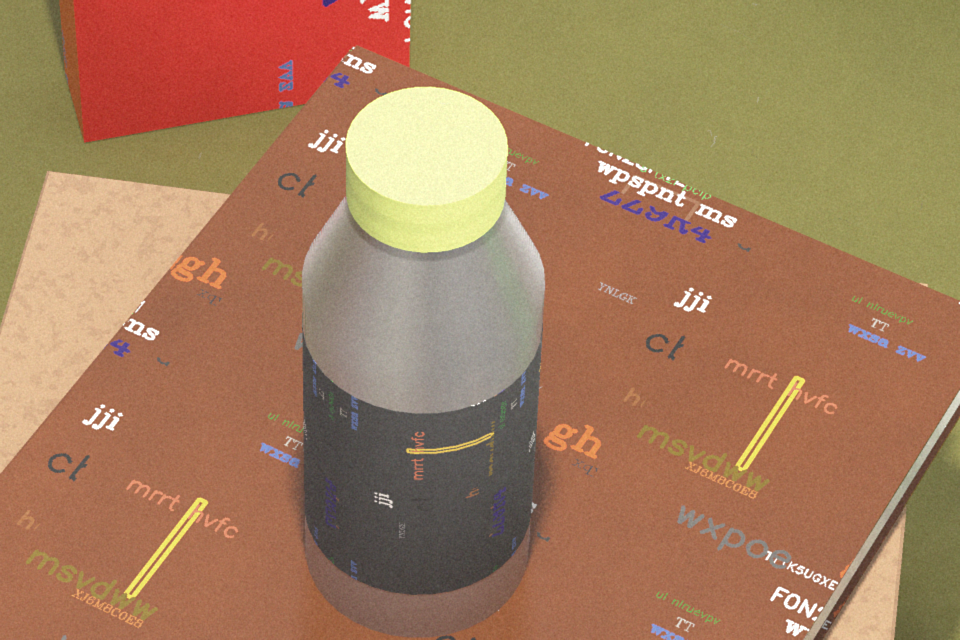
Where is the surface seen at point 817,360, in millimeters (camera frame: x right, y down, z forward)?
(74, 9, 838)

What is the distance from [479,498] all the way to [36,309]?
15.0cm

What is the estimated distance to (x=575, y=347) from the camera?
2.750ft

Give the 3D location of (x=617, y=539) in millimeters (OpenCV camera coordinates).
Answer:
(29, 46, 804)

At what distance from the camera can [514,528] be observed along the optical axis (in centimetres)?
77.5

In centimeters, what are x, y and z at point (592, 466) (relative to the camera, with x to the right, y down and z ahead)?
(2.4, 3.1, 81.7)

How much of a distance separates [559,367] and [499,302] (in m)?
0.12

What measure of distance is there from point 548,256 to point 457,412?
0.424 feet

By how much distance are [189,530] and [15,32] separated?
28.2 centimetres

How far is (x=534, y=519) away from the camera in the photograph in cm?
80.7

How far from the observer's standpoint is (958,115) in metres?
1.04

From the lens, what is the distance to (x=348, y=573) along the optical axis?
30.59 inches

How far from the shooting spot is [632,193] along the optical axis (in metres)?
0.87

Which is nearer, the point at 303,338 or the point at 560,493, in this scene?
the point at 303,338

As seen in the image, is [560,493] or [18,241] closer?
[560,493]

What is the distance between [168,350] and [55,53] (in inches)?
8.97

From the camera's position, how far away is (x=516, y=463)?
0.76 meters

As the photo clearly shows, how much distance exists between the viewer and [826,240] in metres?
1.01

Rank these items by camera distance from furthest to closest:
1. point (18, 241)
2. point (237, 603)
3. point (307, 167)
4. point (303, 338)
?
point (18, 241)
point (307, 167)
point (237, 603)
point (303, 338)

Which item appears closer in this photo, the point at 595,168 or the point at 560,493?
the point at 560,493

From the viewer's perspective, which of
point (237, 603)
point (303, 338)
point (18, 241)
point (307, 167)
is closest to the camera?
point (303, 338)

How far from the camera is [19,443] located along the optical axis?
83.6cm

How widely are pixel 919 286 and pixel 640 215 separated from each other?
0.07 meters
